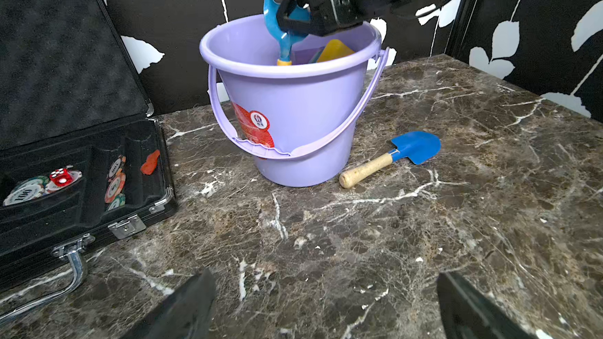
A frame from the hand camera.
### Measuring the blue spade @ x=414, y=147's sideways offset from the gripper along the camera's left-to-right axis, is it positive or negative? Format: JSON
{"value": "positive"}

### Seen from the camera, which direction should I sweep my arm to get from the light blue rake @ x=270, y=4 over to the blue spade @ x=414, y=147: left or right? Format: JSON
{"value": "right"}

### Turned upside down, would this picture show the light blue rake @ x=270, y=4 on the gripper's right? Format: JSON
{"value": "yes"}

